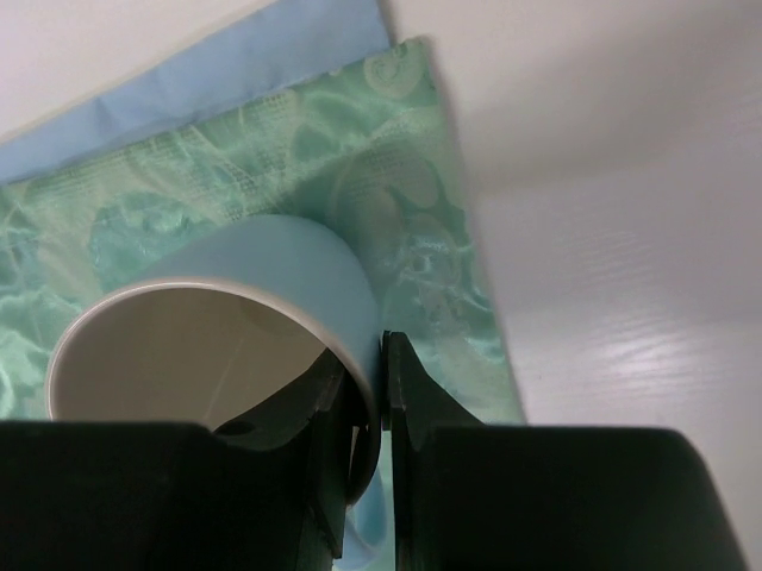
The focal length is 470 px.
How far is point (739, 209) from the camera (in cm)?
16.6
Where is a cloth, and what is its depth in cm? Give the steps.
Location: (289, 42)
Edge pixels: (174, 56), (199, 120)
Size in the image = sqrt((199 - 174)^2 + (120 - 56)^2) = 69 px
Actual size ≈ 2.6 cm
Distance from the camera = focal length * actual size / size in the image = 470 * 2.6 / 69 = 17.7 cm
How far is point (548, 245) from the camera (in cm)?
18.4
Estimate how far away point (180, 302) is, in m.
0.161
